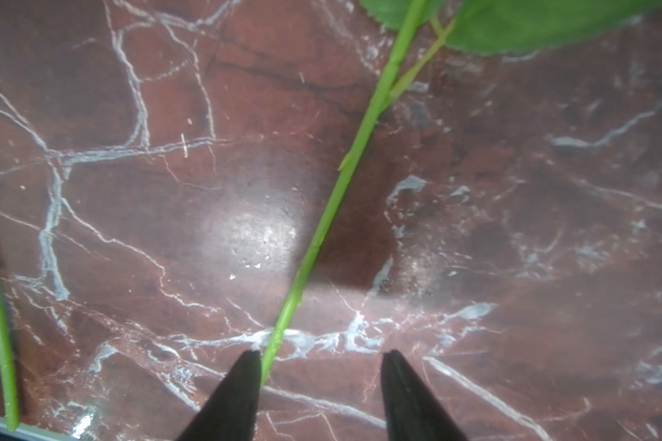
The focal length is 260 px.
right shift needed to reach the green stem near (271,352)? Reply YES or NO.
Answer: NO.
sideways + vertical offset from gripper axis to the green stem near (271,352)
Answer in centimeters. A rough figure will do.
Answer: 3 cm to the left / 3 cm down.
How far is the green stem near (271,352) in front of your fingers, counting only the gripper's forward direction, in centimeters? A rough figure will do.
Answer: About 3 cm.
